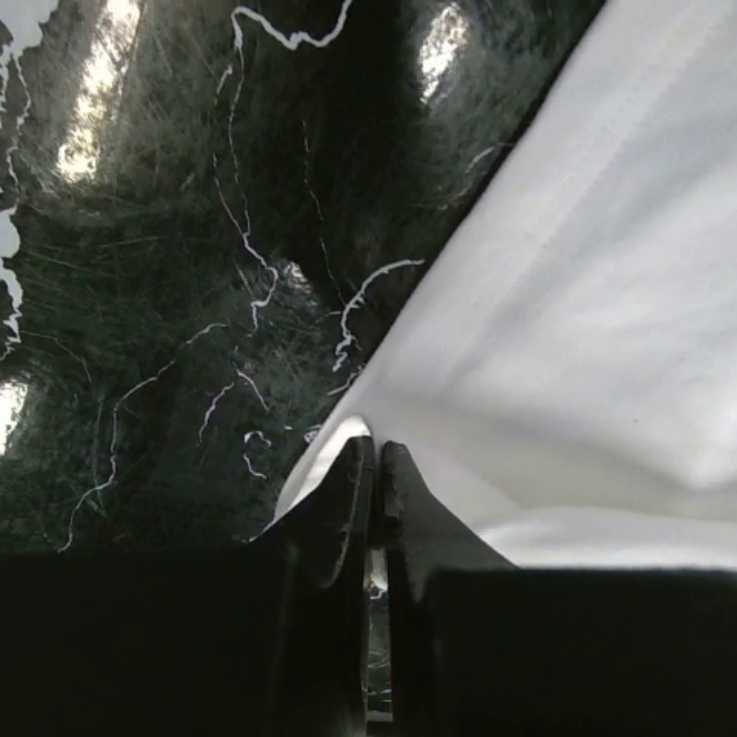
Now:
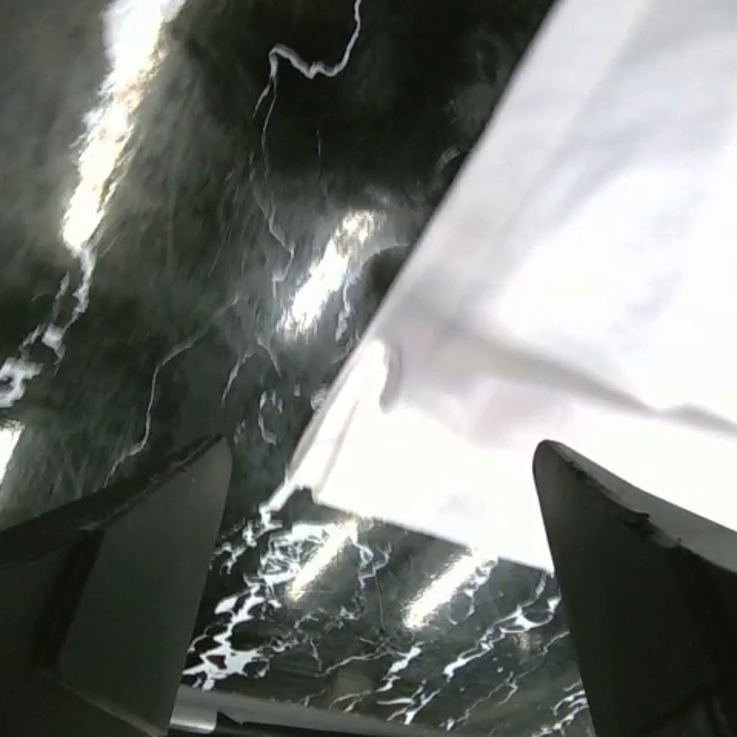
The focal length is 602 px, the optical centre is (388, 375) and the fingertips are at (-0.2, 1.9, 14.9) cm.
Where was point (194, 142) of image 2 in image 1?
[136, 136]
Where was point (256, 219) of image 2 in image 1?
[226, 233]
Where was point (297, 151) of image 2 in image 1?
[277, 148]
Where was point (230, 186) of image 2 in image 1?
[189, 194]
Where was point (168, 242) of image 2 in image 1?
[115, 264]
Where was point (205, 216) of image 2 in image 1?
[159, 232]
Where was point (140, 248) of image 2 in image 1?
[79, 273]
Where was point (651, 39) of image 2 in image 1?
out of view
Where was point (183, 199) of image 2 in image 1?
[129, 210]
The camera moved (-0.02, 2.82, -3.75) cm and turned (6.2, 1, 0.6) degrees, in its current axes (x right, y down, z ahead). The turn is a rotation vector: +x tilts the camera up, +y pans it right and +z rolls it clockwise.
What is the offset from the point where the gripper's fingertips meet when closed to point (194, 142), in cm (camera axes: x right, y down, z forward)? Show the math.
Same point in image 1: (136, 136)
Lens distortion: small
Without the rotation = (136, 136) rotated by (-6.2, -1, -0.6) degrees = (131, 210)
Shift in y = 210 − 142 = 68 px
Pixels from centre = 210 − 375 = -165 px
Depth = (focal length × move down − pixels from centre × move ahead) / shift = (602 × 2.82 − (-165) × (-3.75)) / 68 = (1697.64 − 618.75) / 68 = 1078.89 / 68 = 15.9 cm
Right of the camera = (x − centre x) × depth / focal length = (194 − 388) × 15.9 / 602 = -5.1 cm
Down from the camera = (y − centre y) × depth / focal length = (142 − 375) × 15.9 / 602 = -6.2 cm
Offset = (right, down, depth) − fingertips = (-5.1, -6.2, 15.9) − (-0.2, 1.9, 14.9) = (-4.9, -8.1, 1.0) cm
If I closed now, would that point be between the fingertips? no
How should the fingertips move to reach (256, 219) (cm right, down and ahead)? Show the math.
Same point in image 1: (226, 233)
Lens distortion: small
Without the rotation = (226, 233) rotated by (-6.2, -1, -0.6) degrees = (217, 302)
Shift in y = 302 − 219 = 83 px
Pixels from centre = 302 − 375 = -73 px
Depth = (focal length × move down − pixels from centre × move ahead) / shift = (602 × 2.82 − (-73) × (-3.75)) / 83 = (1697.64 − 273.75) / 83 = 1423.89 / 83 = 17.2 cm
Right of the camera = (x − centre x) × depth / focal length = (256 − 388) × 17.2 / 602 = -3.8 cm
Down from the camera = (y − centre y) × depth / focal length = (219 − 375) × 17.2 / 602 = -4.5 cm
Offset = (right, down, depth) − fingertips = (-3.8, -4.5, 17.2) − (-0.2, 1.9, 14.9) = (-3.6, -6.4, 2.3) cm
If I closed now, would that point be between the fingertips? no
